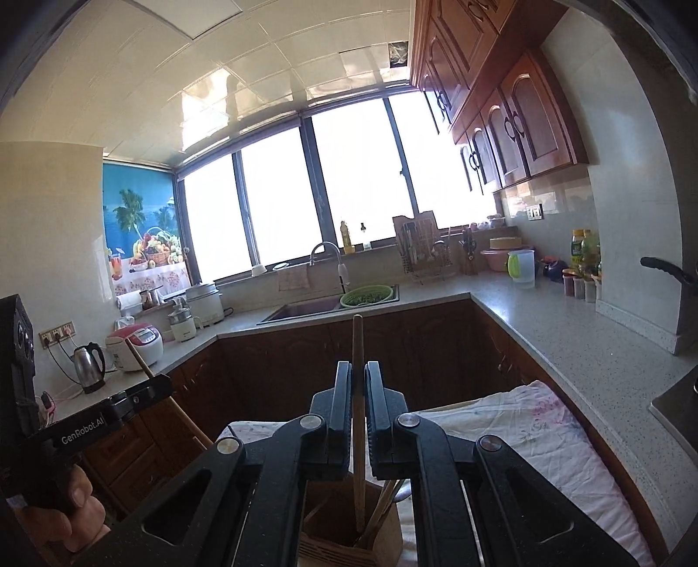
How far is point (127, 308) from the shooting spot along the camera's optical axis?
1274mm

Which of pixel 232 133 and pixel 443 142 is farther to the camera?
pixel 232 133

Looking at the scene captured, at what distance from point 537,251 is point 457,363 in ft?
2.757

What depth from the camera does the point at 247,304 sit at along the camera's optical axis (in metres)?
1.992

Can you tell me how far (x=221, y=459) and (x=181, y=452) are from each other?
138.8cm

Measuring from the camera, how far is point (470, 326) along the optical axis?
4.002ft

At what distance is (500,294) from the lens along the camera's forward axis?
1.036 m

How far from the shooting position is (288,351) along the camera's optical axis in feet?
4.599

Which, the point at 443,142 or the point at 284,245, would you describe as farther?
the point at 284,245

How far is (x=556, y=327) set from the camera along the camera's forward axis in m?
0.606

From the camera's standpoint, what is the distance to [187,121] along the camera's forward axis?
4.378 ft

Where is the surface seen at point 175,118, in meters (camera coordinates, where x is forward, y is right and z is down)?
(1.218, -1.236, -1.243)

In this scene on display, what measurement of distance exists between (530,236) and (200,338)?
2.135 meters

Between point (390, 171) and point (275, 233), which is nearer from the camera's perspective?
point (390, 171)

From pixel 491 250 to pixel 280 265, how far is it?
150.1 cm

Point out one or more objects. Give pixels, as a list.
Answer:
- holder [340,539]
- rice cooker [123,355]

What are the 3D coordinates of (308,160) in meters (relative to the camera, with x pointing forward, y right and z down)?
(1.860, -0.360, -1.075)

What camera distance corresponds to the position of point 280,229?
2.030 metres
